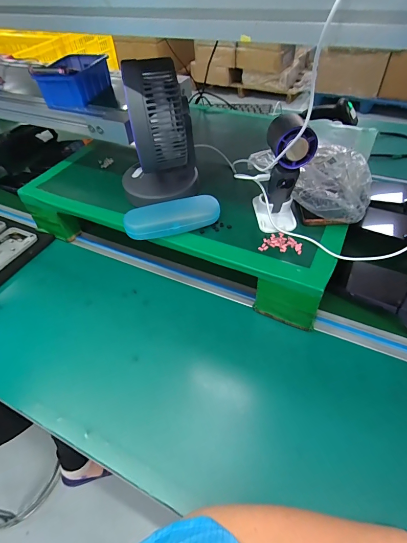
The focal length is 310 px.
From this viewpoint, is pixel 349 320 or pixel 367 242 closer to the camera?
pixel 349 320

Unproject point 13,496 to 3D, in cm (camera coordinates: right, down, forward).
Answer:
(-57.7, 68.4, 94.4)

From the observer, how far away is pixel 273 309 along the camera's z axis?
0.49 meters

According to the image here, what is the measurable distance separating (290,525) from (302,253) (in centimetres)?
32.1

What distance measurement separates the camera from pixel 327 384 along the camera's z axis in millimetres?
439

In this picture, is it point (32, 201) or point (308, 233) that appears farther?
point (32, 201)

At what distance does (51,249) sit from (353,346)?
23.29 inches

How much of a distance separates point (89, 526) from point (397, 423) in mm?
960

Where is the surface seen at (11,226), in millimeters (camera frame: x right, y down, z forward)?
(-421, -98, 681)

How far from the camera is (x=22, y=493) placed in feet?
3.13

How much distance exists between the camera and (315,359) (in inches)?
18.21

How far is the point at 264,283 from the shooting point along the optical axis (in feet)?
1.52

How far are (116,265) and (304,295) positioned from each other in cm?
36.0

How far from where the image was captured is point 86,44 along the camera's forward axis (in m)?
1.84

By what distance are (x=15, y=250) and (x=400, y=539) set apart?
723 mm

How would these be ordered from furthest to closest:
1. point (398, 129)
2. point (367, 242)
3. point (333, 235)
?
point (398, 129)
point (367, 242)
point (333, 235)

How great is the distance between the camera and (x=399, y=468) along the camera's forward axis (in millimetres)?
376

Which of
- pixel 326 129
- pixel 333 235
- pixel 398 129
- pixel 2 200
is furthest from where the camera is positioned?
pixel 398 129

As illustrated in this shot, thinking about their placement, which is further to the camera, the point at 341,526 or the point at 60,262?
the point at 60,262

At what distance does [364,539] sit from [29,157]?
1.12 metres

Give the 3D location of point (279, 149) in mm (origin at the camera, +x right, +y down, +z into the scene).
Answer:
(96, -155, 394)

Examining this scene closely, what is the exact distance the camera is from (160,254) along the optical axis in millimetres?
622

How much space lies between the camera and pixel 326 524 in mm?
293
